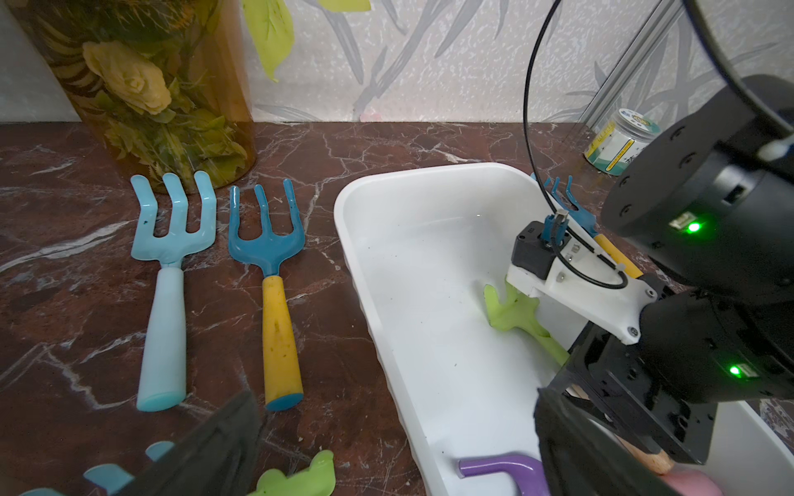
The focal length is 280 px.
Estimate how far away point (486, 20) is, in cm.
46.4
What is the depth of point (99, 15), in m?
0.186
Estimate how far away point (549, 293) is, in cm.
19.8
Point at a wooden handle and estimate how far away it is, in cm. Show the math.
Position in the image: (279, 354)
Endpoints: (277, 276), (284, 409)
Size in the image = √((284 - 277)² + (409 - 276)²) = 133 px
True size ≈ 10.1 cm
Distance = focal length · true size / size in the image = 280 · 10.1 / 133 = 21.3 cm
